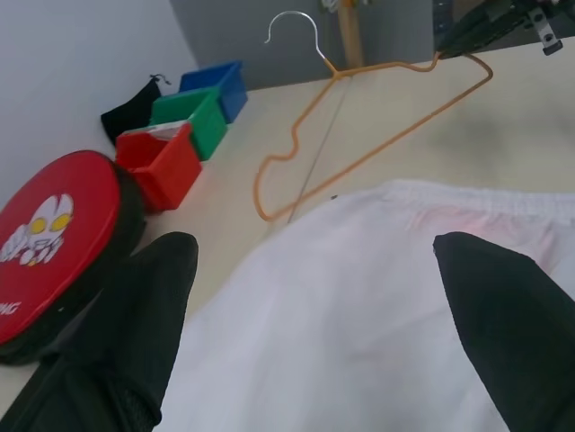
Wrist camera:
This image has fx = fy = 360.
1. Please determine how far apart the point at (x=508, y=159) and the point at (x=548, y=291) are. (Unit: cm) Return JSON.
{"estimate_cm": 36.4}
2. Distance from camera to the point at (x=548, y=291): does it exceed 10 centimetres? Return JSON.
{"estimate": false}
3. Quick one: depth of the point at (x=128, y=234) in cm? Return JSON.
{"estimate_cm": 37.2}
